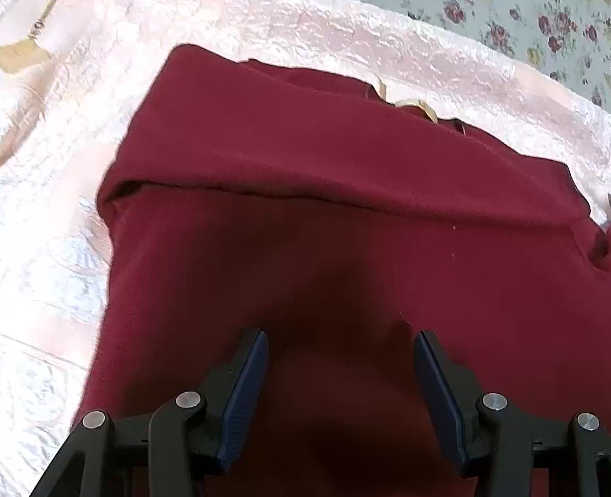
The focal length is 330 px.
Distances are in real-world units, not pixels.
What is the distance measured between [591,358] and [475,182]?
13.8 centimetres

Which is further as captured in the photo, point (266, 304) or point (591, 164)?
point (591, 164)

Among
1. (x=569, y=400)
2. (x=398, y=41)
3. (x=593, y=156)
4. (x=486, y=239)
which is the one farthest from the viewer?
(x=593, y=156)

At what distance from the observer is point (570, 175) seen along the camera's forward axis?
0.245 m

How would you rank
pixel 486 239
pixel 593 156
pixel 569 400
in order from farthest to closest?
1. pixel 593 156
2. pixel 486 239
3. pixel 569 400

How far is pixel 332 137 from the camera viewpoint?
18.7 centimetres

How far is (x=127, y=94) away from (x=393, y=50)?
0.248m

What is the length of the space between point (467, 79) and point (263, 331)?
330mm

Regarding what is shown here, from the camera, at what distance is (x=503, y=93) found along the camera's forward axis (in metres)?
0.297

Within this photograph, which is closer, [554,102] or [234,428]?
[234,428]

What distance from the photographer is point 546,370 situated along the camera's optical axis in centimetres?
13.6

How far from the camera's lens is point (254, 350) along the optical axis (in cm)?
10.5

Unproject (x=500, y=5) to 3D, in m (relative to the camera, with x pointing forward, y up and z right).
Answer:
(0.269, 0.295, 0.221)

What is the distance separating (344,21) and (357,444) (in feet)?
1.087

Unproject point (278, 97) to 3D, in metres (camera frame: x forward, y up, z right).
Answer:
(0.201, 0.097, -0.019)

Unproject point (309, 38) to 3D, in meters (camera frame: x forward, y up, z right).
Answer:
(0.280, 0.203, -0.001)

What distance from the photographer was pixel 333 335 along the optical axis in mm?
131

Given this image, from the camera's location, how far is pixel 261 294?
0.134 metres

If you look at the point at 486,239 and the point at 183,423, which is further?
the point at 486,239

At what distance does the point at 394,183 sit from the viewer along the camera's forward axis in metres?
0.179

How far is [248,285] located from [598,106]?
49.6cm

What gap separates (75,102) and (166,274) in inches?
8.64

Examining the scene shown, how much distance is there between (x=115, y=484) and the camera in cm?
5.7
